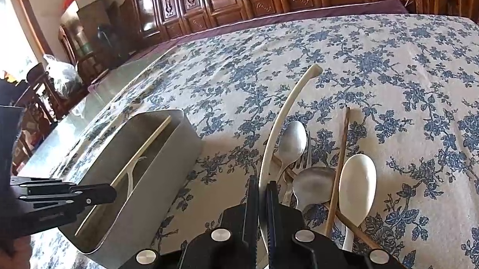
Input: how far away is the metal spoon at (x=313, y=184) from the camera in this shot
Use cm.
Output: The metal spoon at (x=313, y=184) sits about 20.9 cm away.
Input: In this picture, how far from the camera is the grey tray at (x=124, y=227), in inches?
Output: 7.1 in or so.
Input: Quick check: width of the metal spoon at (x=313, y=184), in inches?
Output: Approximately 1.4 in.
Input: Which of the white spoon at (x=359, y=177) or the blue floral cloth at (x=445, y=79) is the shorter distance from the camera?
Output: Pretty sure it's the white spoon.
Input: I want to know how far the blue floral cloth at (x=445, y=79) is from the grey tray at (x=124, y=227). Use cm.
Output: About 43.5 cm.
